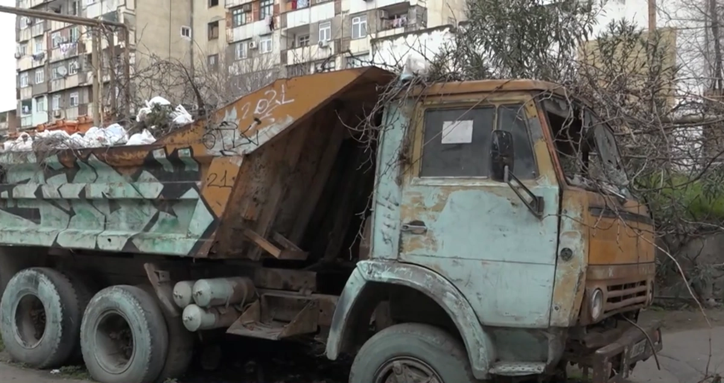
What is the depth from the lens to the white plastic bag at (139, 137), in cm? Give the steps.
Edge pixels: (126, 144), (151, 133)
Real size across the view ≈ 22.5 cm
Size in pixels = √((151 − 126)² + (144 − 133)²) = 27 px
Focal length ≈ 710 px
Depth = focal length × real size ÷ size in pixels = 710 × 22.5 ÷ 27 = 591.7 cm
